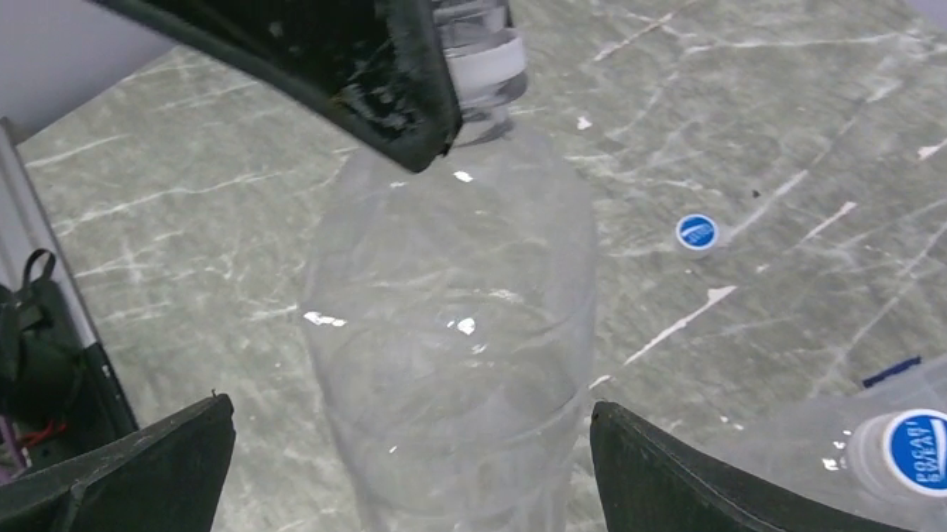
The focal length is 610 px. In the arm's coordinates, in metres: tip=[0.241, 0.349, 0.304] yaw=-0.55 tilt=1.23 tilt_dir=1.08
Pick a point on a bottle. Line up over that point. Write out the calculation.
Bottle: at (901, 452)
Going straight down, the gripper lands at: (496, 509)
Gap right in the image ≈ 0.151 m
Gap up in the image ≈ 0.000 m
Image right, in the arm's axes = (cos(yaw), sin(yaw)) = (cos(-0.55), sin(-0.55)) = (0.853, -0.523)
Image up, in the arm's axes = (-sin(yaw), cos(yaw)) = (0.523, 0.853)
Move = gap right × image right + gap up × image up = 0.151 × (0.853, -0.523) + 0.000 × (0.523, 0.853) = (0.129, -0.079) m
Target = tip + move = (0.241, 0.349) + (0.129, -0.079) = (0.370, 0.270) m
Length of the move = √(0.129² + (-0.079)²) = 0.151 m
Lined up already (within 0.02 m)? 0.151 ≥ 0.02, so no
